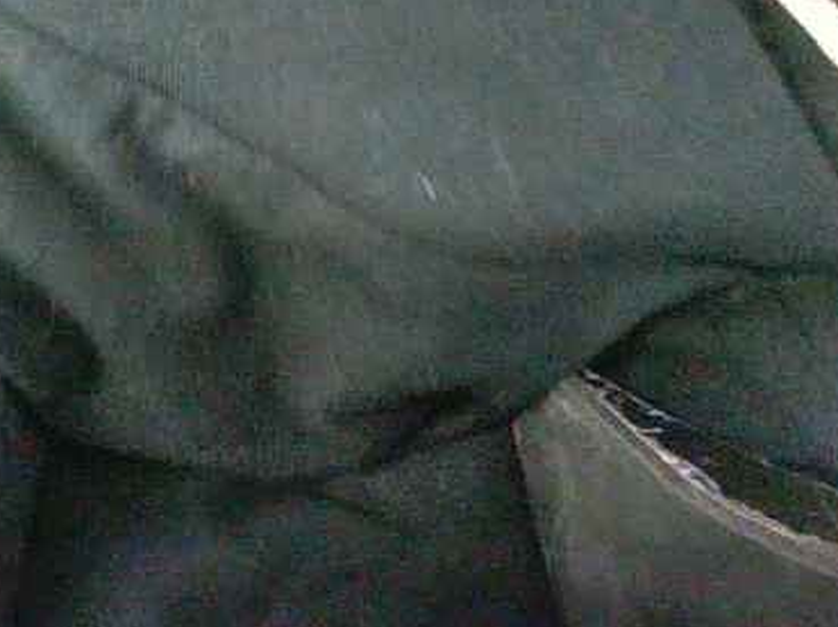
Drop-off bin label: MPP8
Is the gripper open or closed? I can't tell, because no gripper fingers are clearly visible in the photo.
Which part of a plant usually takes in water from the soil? The roots usually take in water from the soil.
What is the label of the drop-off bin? The drop-off bin's label is MPP8.
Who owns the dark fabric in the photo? The photo doesn't show who owns the fabric, so I can't tell.
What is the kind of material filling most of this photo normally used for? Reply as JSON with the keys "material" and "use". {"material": "dark cloth", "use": "making things such as clothing"}
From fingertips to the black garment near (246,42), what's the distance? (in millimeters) 66 millimeters.
